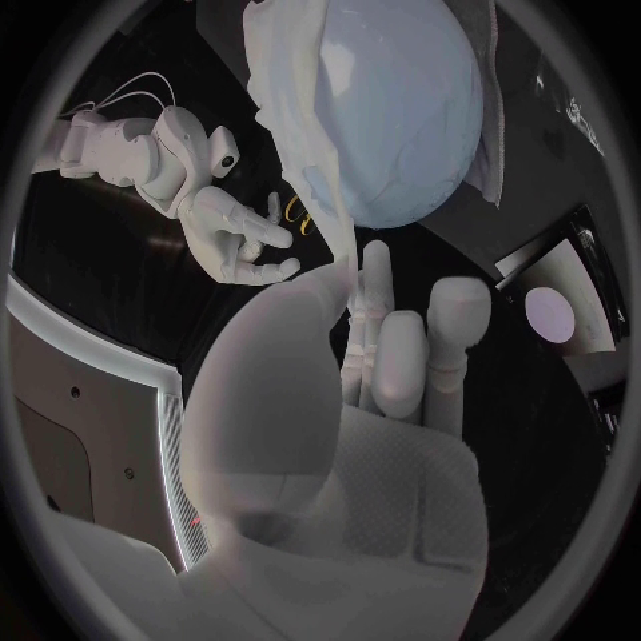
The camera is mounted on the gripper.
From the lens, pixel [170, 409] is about 108.2 cm away.
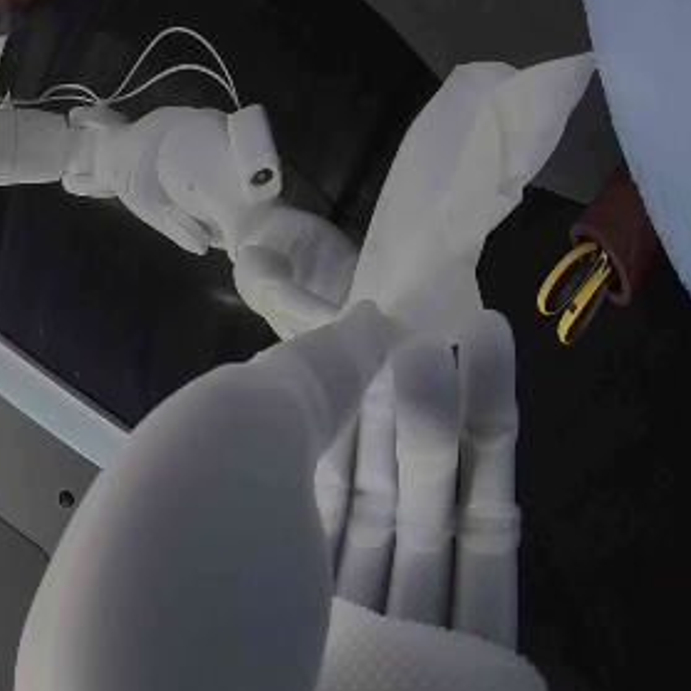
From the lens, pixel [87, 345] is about 121.7 cm away.
